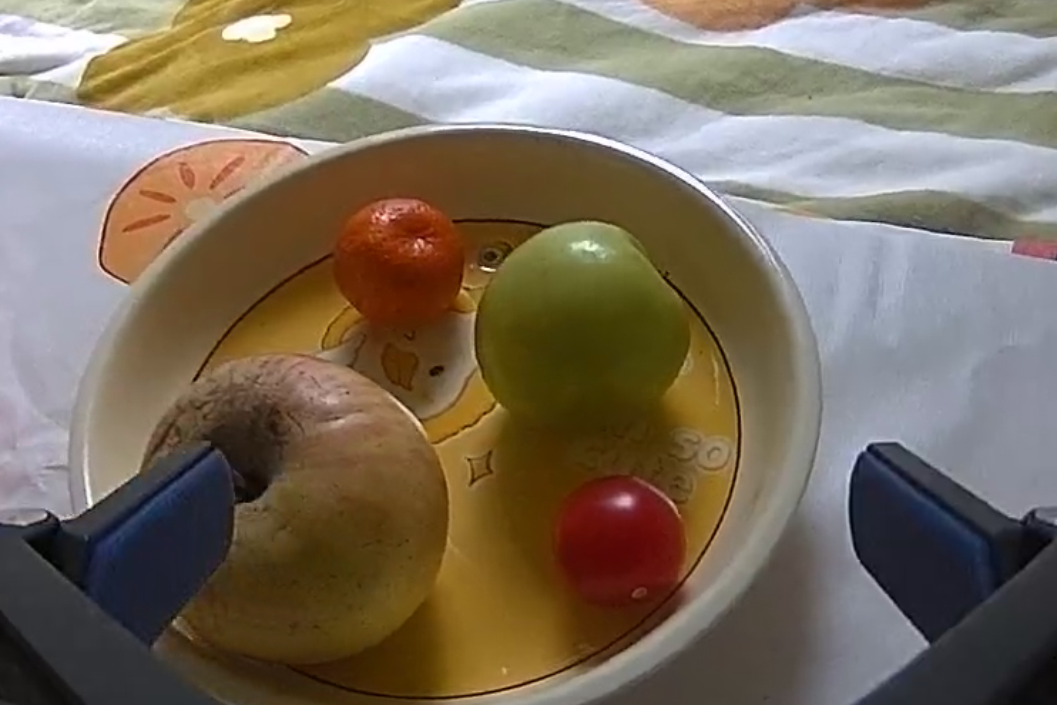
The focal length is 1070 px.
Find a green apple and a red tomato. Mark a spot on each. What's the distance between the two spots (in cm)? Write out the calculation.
Green apple: pixel (577, 328), depth ≈ 25.8 cm
Red tomato: pixel (617, 527), depth ≈ 23.7 cm
Difference across the image ≈ 4.5 cm
Depth difference = 25.8 − 23.7 = 2.1 cm
Total distance = √(difference across the image² + depth difference²) = √(4.5² + 2.1²) = 5.0 cm
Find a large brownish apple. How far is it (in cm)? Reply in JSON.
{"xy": [341, 521], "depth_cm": 20.7}
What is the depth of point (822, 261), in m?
0.329
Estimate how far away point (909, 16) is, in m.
0.724
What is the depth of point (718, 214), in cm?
30.0
